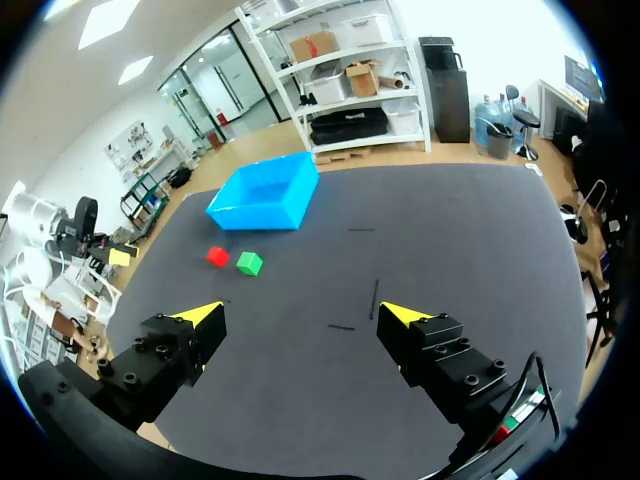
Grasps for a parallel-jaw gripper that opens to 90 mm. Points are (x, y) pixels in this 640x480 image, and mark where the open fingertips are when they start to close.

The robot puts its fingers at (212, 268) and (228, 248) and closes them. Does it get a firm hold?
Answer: Yes

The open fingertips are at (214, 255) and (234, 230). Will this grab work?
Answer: No

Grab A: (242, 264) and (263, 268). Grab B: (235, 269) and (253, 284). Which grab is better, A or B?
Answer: A

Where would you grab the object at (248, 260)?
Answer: [[242, 284], [257, 249]]

